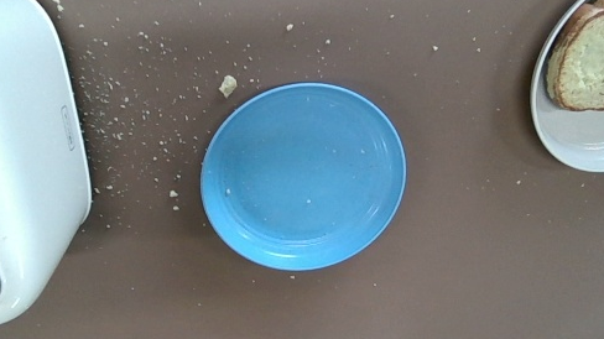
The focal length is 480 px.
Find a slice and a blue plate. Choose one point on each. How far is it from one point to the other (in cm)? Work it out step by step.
Slice: at (602, 62), depth ≈ 42.9 cm
Blue plate: at (305, 165), depth ≈ 47.2 cm
Difference across the image ≈ 28.1 cm
Depth difference = 47.2 - 42.9 = 4.3 cm
Distance = √(difference across the image² + depth difference²) = √(28.1² + 4.3²) = 28.4 cm
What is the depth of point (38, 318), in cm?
53.1
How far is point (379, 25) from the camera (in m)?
0.425
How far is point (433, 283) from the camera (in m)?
0.558
